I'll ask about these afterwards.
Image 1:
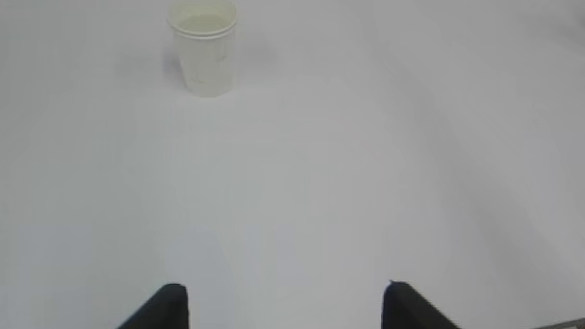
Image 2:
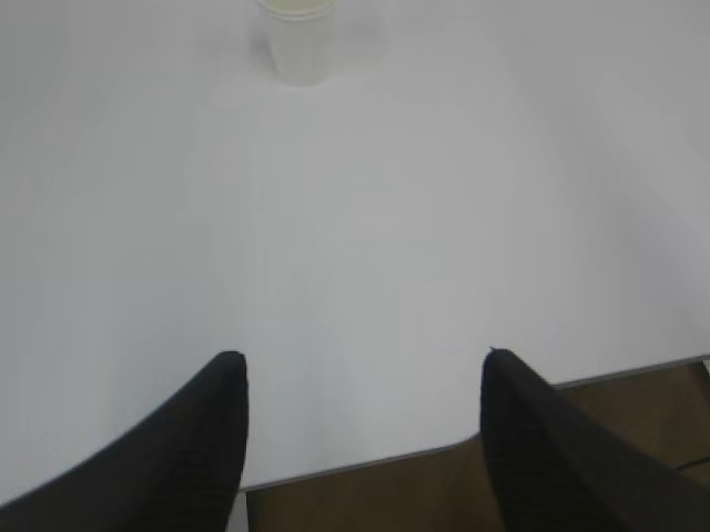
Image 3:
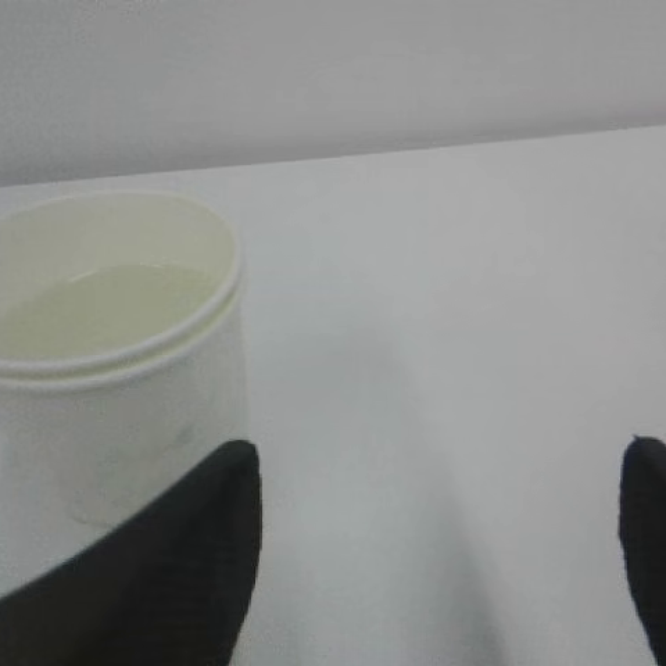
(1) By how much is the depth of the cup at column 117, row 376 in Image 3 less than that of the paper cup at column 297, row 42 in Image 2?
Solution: 326mm
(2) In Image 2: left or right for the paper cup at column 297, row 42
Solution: left
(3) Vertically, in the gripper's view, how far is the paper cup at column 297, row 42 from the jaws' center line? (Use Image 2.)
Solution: up: 68mm
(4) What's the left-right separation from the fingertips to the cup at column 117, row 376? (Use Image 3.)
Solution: left: 69mm
